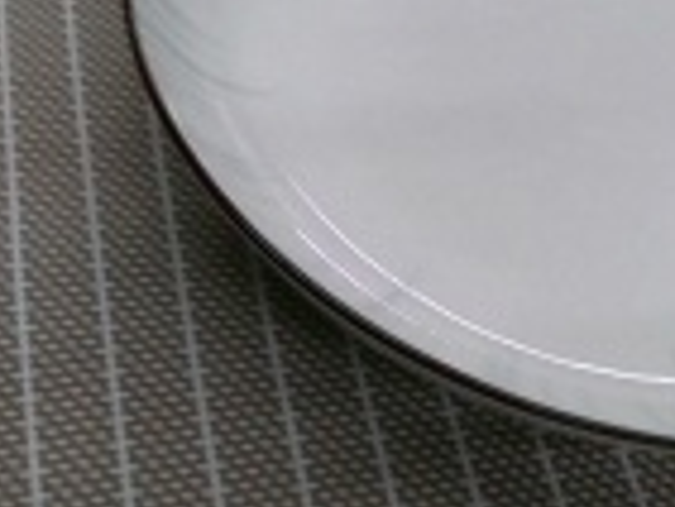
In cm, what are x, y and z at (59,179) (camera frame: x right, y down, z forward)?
(-4.8, -1.3, 18.2)

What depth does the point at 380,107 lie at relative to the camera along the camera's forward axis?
0.196 m

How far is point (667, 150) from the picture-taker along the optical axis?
0.200 m

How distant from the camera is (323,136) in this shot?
0.188 meters

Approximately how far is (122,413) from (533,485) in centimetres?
6.4

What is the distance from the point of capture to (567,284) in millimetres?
180

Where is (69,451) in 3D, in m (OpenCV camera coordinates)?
(-0.040, 0.029, 0.156)

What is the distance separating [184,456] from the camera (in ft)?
0.516

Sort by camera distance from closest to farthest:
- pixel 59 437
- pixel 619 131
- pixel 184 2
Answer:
pixel 59 437
pixel 184 2
pixel 619 131

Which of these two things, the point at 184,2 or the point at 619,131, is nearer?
the point at 184,2

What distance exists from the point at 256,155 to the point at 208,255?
0.74 inches

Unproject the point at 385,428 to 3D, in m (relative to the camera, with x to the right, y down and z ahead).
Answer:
(0.008, 0.027, 0.163)

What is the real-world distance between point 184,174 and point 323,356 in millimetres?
43

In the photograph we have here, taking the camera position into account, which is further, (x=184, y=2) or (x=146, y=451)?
(x=184, y=2)

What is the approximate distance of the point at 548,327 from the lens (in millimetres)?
173

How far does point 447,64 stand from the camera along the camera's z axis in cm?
20.6

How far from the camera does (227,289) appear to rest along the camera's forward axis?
17.3 centimetres

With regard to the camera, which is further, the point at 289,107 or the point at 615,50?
the point at 615,50

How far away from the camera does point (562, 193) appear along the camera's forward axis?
7.54 inches

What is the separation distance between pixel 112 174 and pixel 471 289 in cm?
6.6

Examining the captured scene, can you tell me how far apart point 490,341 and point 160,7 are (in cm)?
7.7

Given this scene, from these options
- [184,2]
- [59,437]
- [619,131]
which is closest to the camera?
[59,437]
